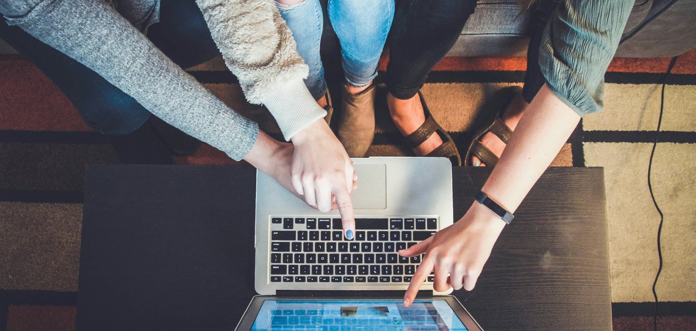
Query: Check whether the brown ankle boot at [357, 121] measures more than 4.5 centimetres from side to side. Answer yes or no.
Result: yes
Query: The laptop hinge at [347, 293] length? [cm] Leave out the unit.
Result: 24.8
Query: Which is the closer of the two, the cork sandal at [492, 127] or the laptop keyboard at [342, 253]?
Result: laptop keyboard
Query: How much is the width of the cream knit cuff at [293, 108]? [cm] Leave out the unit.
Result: 7.3
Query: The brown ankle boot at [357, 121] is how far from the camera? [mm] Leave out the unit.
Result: 978
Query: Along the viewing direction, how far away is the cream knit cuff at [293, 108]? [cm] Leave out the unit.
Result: 61.9
